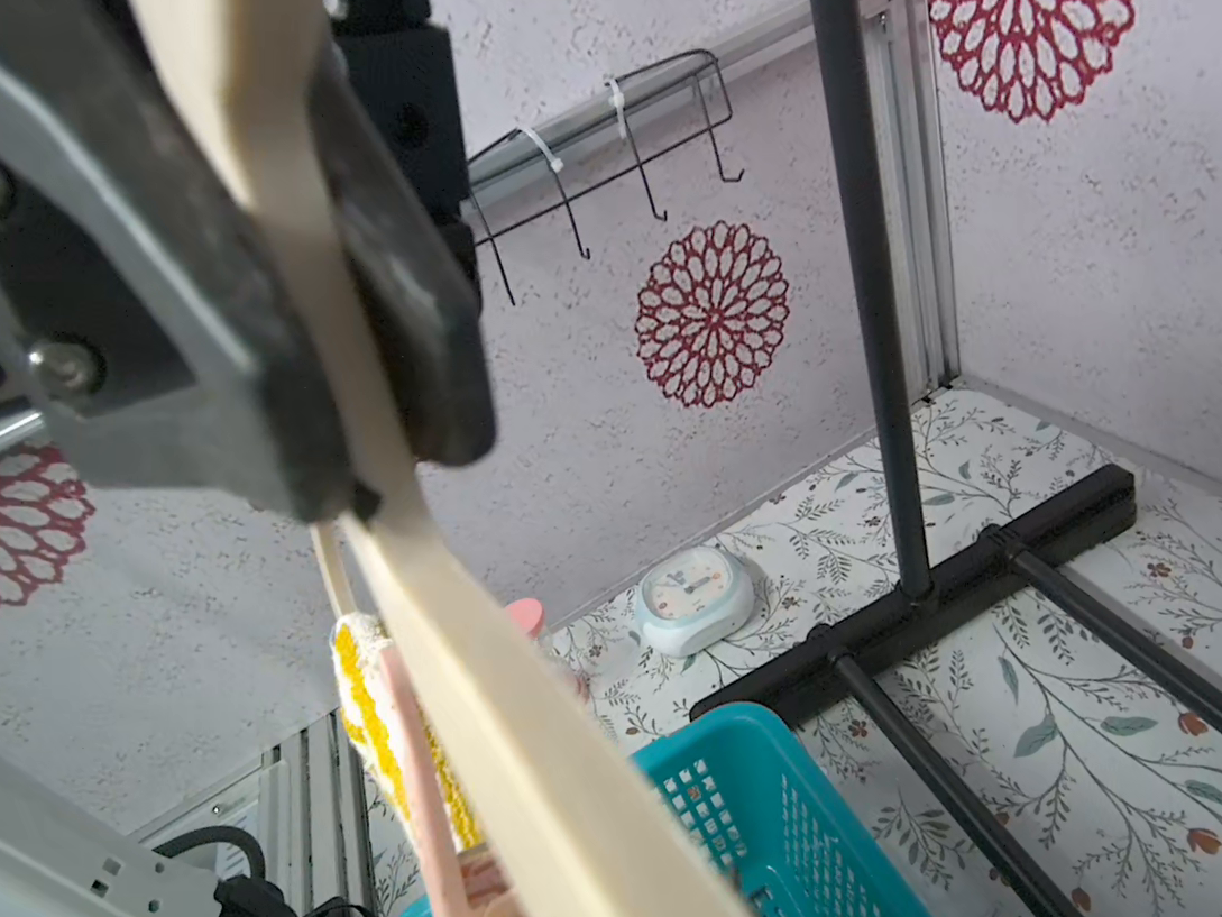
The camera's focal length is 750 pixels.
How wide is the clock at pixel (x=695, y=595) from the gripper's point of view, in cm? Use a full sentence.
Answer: Edge to edge, the clock at pixel (x=695, y=595) spans 10.8cm.
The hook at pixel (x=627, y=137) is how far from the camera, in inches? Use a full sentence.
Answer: The hook at pixel (x=627, y=137) has a depth from the camera of 24.5in.
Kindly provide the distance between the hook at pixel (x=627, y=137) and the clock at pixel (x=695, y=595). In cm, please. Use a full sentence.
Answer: The distance from the hook at pixel (x=627, y=137) to the clock at pixel (x=695, y=595) is 36.5cm.
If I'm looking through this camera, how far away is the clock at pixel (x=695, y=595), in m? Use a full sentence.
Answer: The range from the camera to the clock at pixel (x=695, y=595) is 0.671m.
